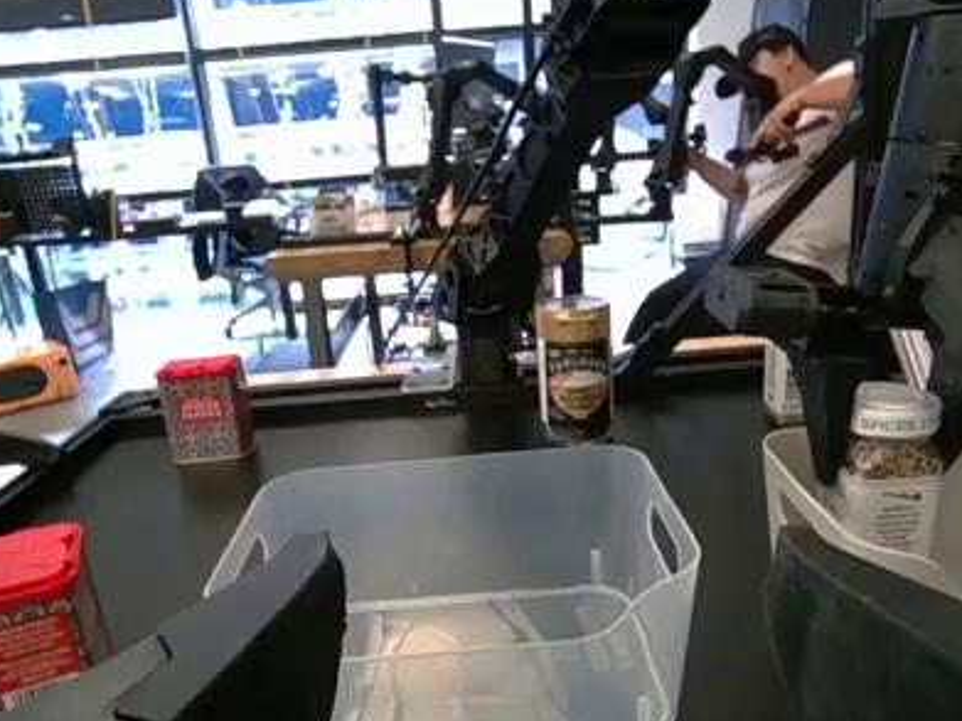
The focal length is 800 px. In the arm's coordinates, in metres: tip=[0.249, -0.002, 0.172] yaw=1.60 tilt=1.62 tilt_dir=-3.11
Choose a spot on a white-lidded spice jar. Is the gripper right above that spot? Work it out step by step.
White-lidded spice jar: at (879, 498)
Spot straight below the gripper: below the picture
Gap right in the picture ≈ 0.161 m
Gap up in the picture ≈ 0.235 m
Picture right, in the arm's axes = (cos(yaw), sin(yaw)) = (cos(1.60), sin(1.60)) = (-0.029, 1.000)
Picture up, in the arm's axes = (-sin(yaw), cos(yaw)) = (-1.000, -0.029)
Move = gap right × picture right + gap up × picture up = 0.161 × (-0.029, 1.000) + 0.235 × (-1.000, -0.029) = (-0.240, 0.154) m
Goal = tip + move = (0.249, -0.002) + (-0.240, 0.154) = (0.009, 0.152) m
Length of the move = √((-0.240)² + 0.154²) = 0.285 m
Lined up (within 0.02 m)? 0.285 ≥ 0.02, so no
